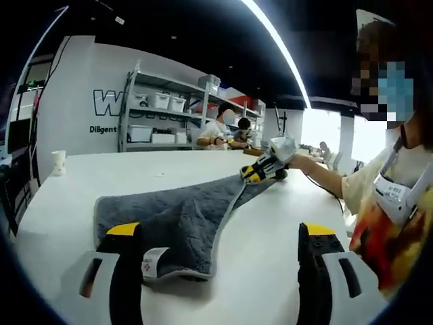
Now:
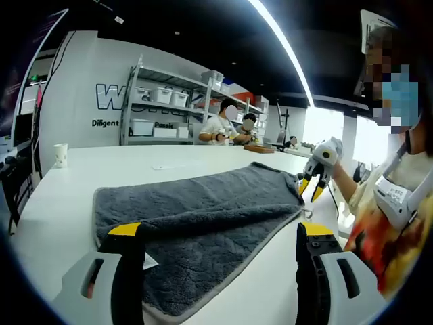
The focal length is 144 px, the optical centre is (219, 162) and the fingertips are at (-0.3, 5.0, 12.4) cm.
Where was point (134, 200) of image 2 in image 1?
[137, 209]
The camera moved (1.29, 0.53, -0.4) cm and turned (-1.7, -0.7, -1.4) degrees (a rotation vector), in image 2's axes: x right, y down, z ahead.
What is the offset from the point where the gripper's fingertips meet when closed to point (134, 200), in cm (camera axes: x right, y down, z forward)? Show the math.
In image 1: (137, 209)
Lens distortion: too large to triangulate
Estimated depth ≈ 25.7 cm
Right of the camera ≈ -17.9 cm
Down from the camera ≈ 7.9 cm
Offset = (right, down, depth) − fingertips = (-17.9, 7.9, 25.7) − (-0.3, 5.0, 12.4) = (-17.6, 2.9, 13.3) cm
Would the fingertips close on that exact spot? no
